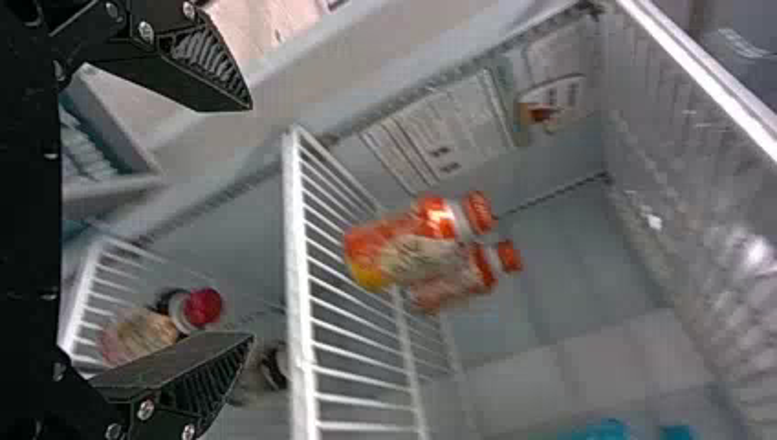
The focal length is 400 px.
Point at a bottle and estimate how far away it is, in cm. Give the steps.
Location: (404, 248)
Edge pixels: (350, 270), (490, 210)
Size in the image = √((490 - 350)² + (270 - 210)²) = 152 px
Real size ≈ 12.9 cm
Distance from the camera = focal length · real size / size in the image = 400 · 12.9 / 152 = 33.9 cm
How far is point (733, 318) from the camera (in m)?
0.33
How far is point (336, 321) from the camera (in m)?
0.34
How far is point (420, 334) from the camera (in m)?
0.47
